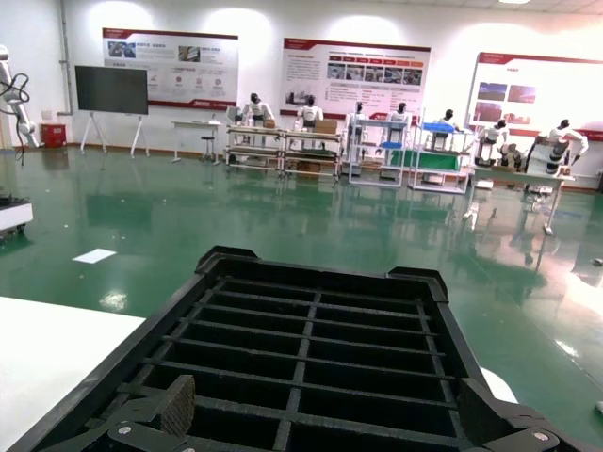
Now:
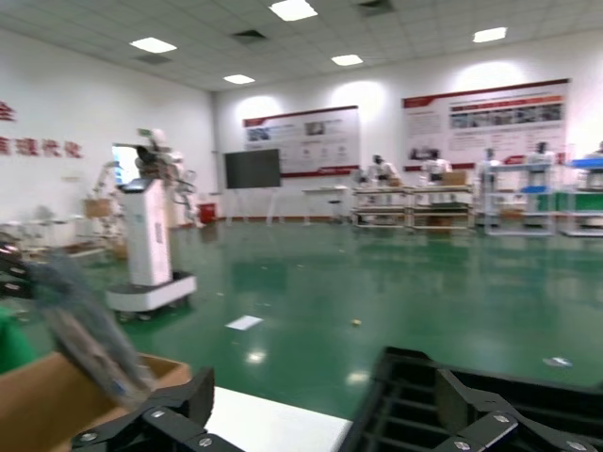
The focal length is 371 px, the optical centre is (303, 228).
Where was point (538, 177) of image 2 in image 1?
[396, 135]
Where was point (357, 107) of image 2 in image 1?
[237, 38]
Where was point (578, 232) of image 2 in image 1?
[420, 186]
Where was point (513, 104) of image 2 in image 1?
[385, 64]
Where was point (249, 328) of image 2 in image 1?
[101, 261]
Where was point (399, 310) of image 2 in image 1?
[262, 246]
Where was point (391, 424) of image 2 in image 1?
[207, 310]
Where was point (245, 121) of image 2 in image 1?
[104, 31]
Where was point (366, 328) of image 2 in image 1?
hidden
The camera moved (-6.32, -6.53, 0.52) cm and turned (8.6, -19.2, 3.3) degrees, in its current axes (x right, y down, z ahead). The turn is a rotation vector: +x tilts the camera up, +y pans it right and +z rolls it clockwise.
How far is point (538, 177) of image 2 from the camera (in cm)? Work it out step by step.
Match in image 1: (396, 135)
Lens distortion: small
With the camera's turn undone = (396, 135) rotated by (-8.6, 19.2, -3.3) degrees = (536, 174)
Disparity in y = 174 − 177 = -3 px, too small to triangulate
Depth ≈ 580.0 cm
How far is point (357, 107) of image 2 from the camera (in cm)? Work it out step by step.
Match in image 1: (237, 38)
Lens distortion: small
With the camera's turn undone = (237, 38) rotated by (-8.6, 19.2, -3.3) degrees = (354, 105)
Disparity in x = 354 − 357 = -3 px, too small to triangulate
Depth ≈ 785.1 cm
